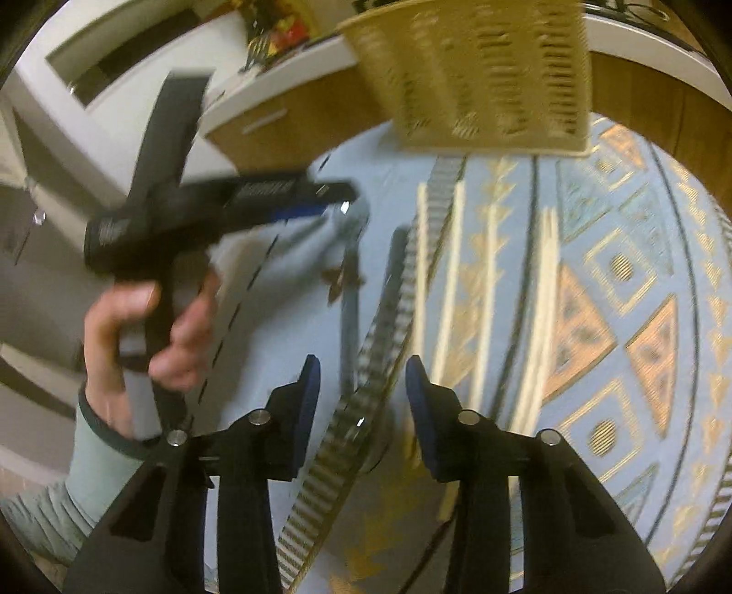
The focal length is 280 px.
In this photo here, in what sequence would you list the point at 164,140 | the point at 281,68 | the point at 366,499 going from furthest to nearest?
the point at 281,68 > the point at 366,499 > the point at 164,140

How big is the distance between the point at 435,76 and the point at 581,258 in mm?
165

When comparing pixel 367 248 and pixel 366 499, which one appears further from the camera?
pixel 367 248

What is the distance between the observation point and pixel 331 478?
141 mm

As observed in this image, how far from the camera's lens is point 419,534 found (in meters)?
0.106

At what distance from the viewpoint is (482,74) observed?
14.0 centimetres

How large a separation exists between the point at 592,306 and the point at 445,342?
0.091 meters

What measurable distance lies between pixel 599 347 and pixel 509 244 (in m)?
0.086

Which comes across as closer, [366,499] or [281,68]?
[366,499]

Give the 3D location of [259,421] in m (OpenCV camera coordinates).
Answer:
(-0.032, 0.038, 0.076)

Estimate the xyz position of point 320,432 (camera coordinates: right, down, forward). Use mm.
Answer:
(-27, 83, 159)

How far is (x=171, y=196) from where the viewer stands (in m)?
0.102

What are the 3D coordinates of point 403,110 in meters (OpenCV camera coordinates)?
(0.034, -0.162, 0.205)

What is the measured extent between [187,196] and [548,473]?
16.8 cm

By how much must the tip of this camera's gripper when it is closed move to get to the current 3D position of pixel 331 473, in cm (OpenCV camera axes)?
(-2.1, 6.8, 1.4)

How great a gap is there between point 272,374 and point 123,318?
0.387ft

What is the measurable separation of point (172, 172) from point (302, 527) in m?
0.215

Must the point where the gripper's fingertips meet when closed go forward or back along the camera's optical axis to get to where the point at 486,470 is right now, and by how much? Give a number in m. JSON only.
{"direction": "back", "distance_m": 0.075}

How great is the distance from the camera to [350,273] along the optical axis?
0.207 metres

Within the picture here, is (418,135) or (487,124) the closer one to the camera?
(487,124)

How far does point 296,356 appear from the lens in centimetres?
19.5

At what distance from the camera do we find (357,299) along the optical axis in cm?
19.4

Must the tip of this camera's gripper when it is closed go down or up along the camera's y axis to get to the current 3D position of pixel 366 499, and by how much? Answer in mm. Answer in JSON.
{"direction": "down", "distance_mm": 76}

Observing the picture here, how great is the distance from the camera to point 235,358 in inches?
8.81

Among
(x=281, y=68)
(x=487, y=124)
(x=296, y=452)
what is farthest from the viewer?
(x=281, y=68)

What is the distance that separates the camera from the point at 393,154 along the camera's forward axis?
0.849 feet

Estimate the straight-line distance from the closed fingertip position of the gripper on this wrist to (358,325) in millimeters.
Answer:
57
